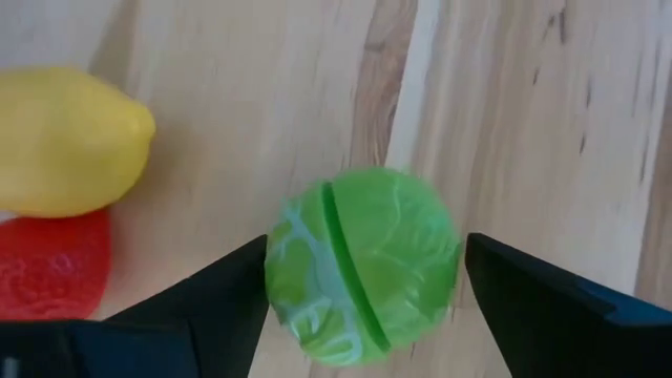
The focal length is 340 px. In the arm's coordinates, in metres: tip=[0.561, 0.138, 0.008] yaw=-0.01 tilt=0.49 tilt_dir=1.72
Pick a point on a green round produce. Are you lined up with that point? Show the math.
Green round produce: pixel (361, 261)
Going straight down, the gripper lands at: (375, 248)
Gap right in the image ≈ -0.003 m
Gap up in the image ≈ -0.002 m
Image right, in the arm's axes = (cos(yaw), sin(yaw)) = (cos(-0.01), sin(-0.01)) = (1.000, -0.010)
Image up, in the arm's axes = (-sin(yaw), cos(yaw)) = (0.010, 1.000)
Move = gap right × image right + gap up × image up = -0.003 × (1.000, -0.010) + (-0.002) × (0.010, 1.000) = (-0.003, -0.002) m
New position = tip + move = (0.561, 0.138) + (-0.003, -0.002) = (0.558, 0.136) m
Length of the move = √((-0.003)² + (-0.002)²) = 0.004 m
Lined up (within 0.02 m)? 0.004 < 0.02, so yes
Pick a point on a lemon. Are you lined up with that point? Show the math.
Lemon: pixel (64, 142)
Going straight down, the gripper lands at: (375, 248)
Gap right in the image ≈ -0.079 m
Gap up in the image ≈ 0.027 m
Image right, in the arm's axes = (cos(yaw), sin(yaw)) = (cos(-0.01), sin(-0.01)) = (1.000, -0.010)
Image up, in the arm's axes = (-sin(yaw), cos(yaw)) = (0.010, 1.000)
Move = gap right × image right + gap up × image up = -0.079 × (1.000, -0.010) + 0.027 × (0.010, 1.000) = (-0.079, 0.028) m
New position = tip + move = (0.561, 0.138) + (-0.079, 0.028) = (0.482, 0.166) m
Length of the move = √((-0.079)² + 0.028²) = 0.084 m
Lined up (within 0.02 m)? 0.084 ≥ 0.02, so no
